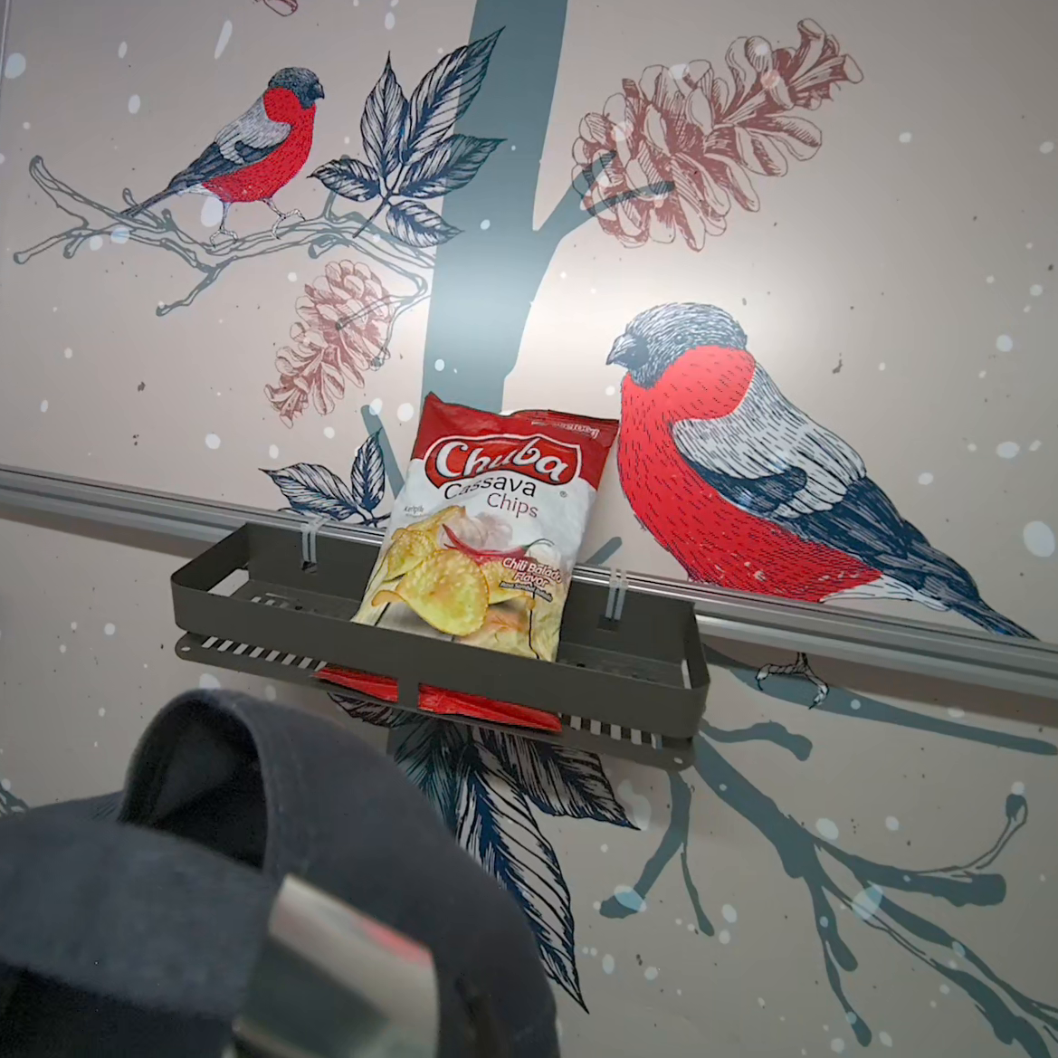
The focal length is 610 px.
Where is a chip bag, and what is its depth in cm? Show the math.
Position in the image: (489, 518)
Edges: (398, 497), (578, 546)
Size in pixels = sqrt((578 - 398)**2 + (546 - 497)**2) = 187 px
Real size ~ 16.0 cm
Distance = focal length * real size / size in pixels = 610 * 16.0 / 187 = 52.2 cm
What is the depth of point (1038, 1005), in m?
0.51
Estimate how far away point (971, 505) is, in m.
0.51
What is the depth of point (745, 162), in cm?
54.2
